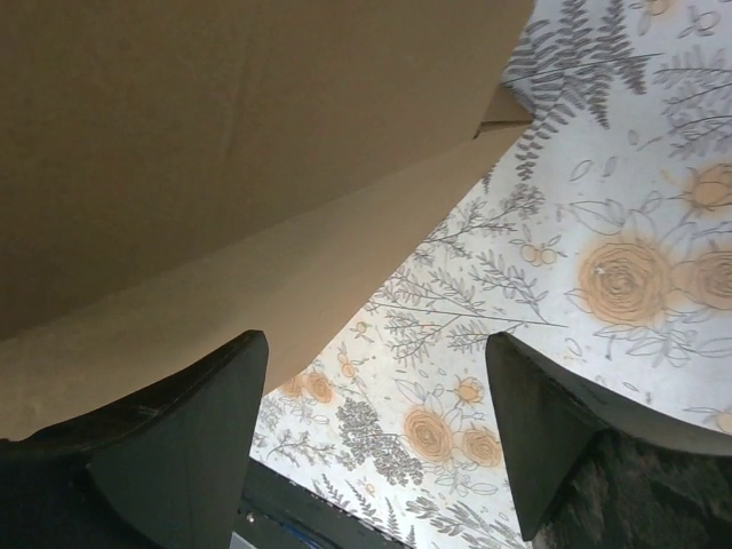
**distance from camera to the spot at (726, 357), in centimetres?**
21.1 centimeters

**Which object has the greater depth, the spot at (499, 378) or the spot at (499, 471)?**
The spot at (499, 471)

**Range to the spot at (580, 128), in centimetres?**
22.9 centimeters

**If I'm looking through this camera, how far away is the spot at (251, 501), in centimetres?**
53.2 centimeters

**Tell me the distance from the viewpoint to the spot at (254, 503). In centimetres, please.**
52.8 centimeters

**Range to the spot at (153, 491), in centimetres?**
7.7 centimeters

